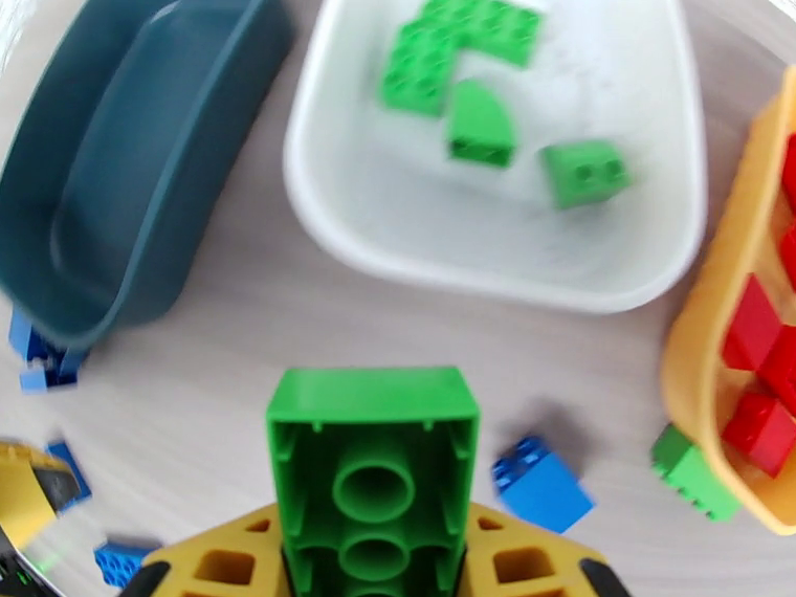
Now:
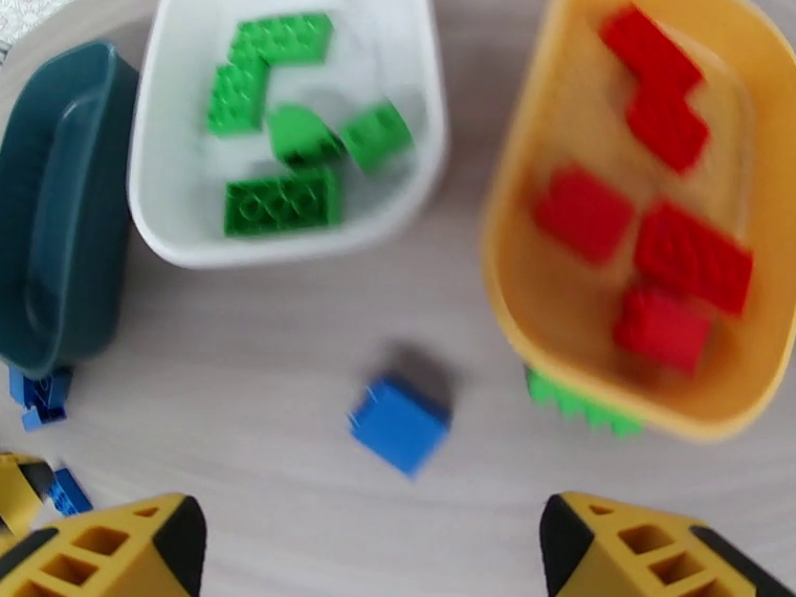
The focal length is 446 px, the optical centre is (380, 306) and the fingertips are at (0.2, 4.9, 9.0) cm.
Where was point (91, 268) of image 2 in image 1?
[177, 222]
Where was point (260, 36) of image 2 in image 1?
[467, 11]
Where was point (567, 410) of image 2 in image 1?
[690, 495]
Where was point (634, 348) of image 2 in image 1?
[742, 447]
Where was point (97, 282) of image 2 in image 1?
[178, 240]
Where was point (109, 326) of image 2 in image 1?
[173, 297]
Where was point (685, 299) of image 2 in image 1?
[786, 414]
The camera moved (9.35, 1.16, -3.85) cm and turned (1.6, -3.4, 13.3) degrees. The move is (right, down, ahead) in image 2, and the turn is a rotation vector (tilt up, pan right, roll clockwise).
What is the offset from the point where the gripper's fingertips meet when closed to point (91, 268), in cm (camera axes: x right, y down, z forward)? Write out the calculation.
Match in image 1: (177, 222)
Lens distortion: too large to triangulate
Depth ~ 23.2 cm
Right of the camera ~ -18.2 cm
Down from the camera ~ -2.4 cm
Offset = (right, down, depth) - fingertips = (-18.2, -2.4, 23.2) - (0.2, 4.9, 9.0) = (-18.4, -7.3, 14.2) cm
Would closing now pinch that exact spot? no
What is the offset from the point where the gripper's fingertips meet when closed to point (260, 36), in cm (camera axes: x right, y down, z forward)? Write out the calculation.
Match in image 1: (467, 11)
Lens distortion: too large to triangulate
Depth ~ 22.9 cm
Right of the camera ~ -7.5 cm
Down from the camera ~ -16.9 cm
Offset = (right, down, depth) - fingertips = (-7.5, -16.9, 22.9) - (0.2, 4.9, 9.0) = (-7.7, -21.8, 13.9) cm
Would closing now pinch that exact spot? no
